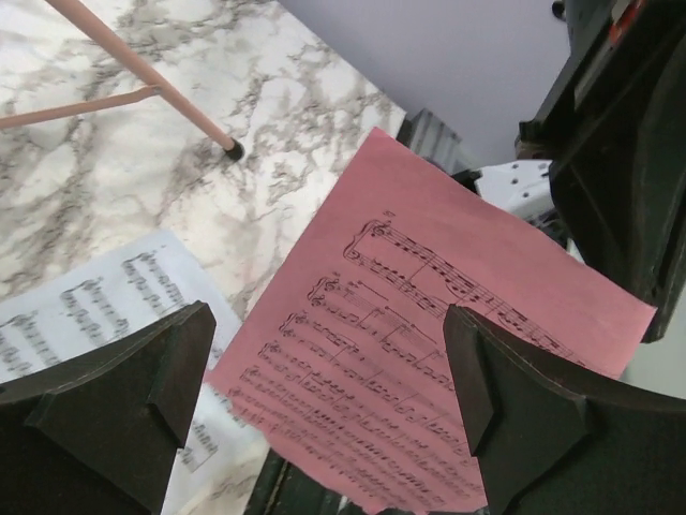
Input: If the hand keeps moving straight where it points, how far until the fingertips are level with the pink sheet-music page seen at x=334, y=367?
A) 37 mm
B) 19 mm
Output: B
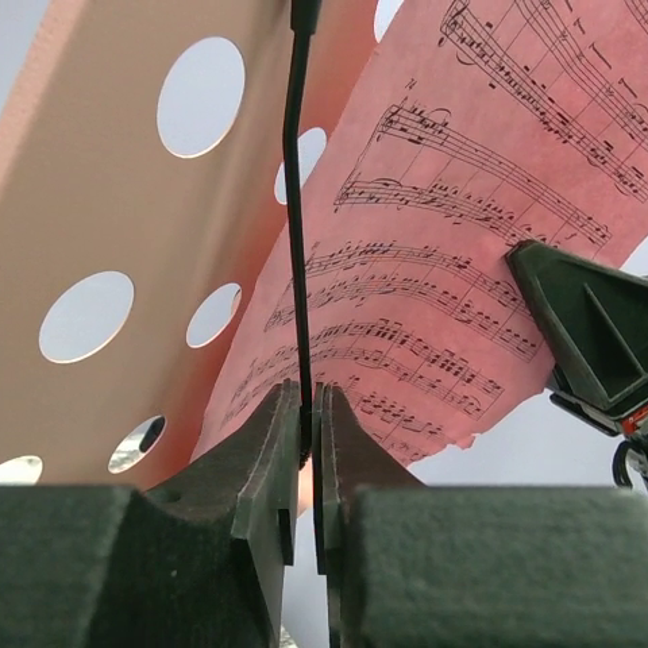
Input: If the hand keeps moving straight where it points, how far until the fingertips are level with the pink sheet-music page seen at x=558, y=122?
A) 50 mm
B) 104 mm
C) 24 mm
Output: B
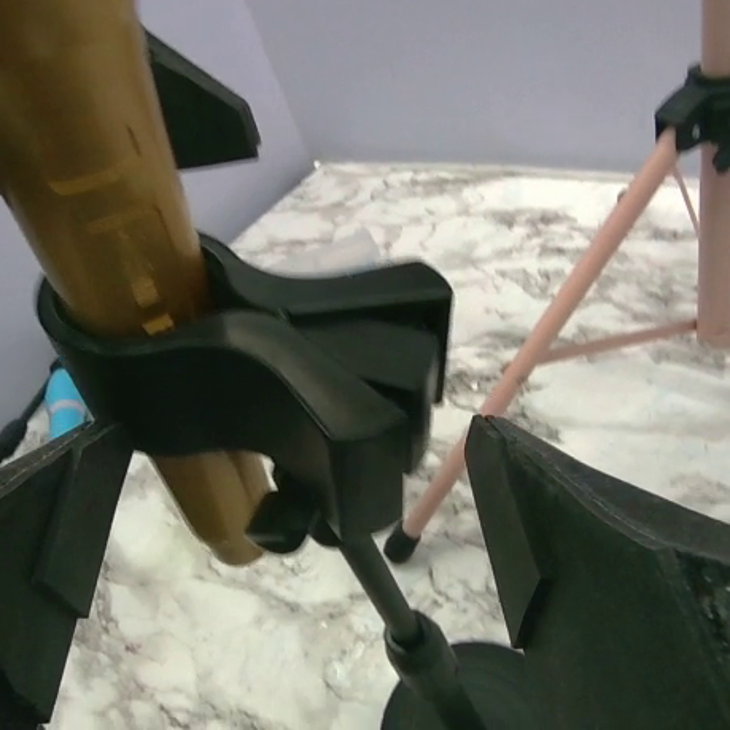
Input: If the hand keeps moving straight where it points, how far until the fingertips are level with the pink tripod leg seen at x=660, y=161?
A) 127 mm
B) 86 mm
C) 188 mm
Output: C
